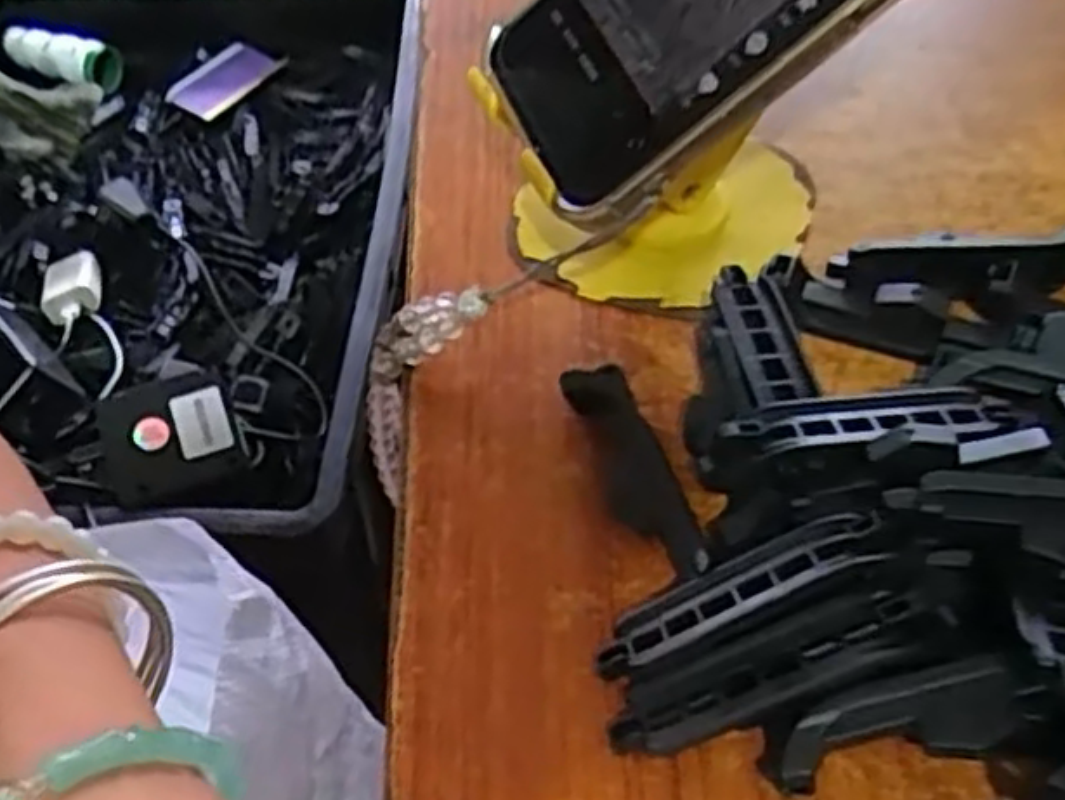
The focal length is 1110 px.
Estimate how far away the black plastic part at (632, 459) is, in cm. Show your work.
Edge pixels: (582, 368), (680, 579)
Physical size ~ 6.0 cm
Apparent size = sqrt((680 - 582)**2 + (579 - 368)**2) = 233 px
Distance = focal length * physical size / apparent size = 1110 * 6.0 / 233 = 28.6 cm
